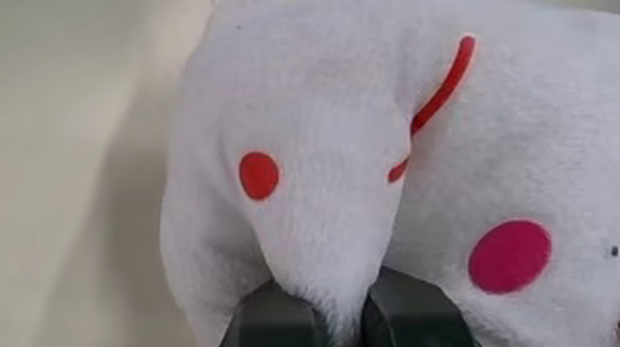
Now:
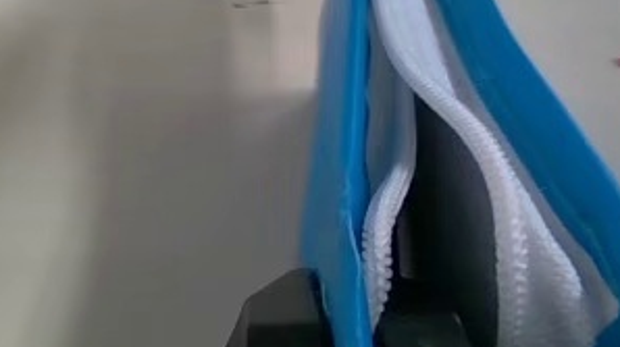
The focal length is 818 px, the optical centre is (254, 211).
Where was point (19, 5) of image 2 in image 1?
out of view
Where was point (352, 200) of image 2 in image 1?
moved
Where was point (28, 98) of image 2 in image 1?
out of view
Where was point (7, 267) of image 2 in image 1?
out of view
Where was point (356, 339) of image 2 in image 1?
on the gripper
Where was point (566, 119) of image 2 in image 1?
moved
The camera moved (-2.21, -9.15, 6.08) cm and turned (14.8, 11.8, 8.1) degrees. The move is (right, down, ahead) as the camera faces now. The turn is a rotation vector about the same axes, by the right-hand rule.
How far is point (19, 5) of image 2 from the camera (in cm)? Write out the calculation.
In image 1: out of view, so can't triangulate
Depth ~ 27.1 cm
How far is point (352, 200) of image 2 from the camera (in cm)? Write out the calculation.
In image 1: it moved, so can't triangulate
Depth ~ 8.4 cm
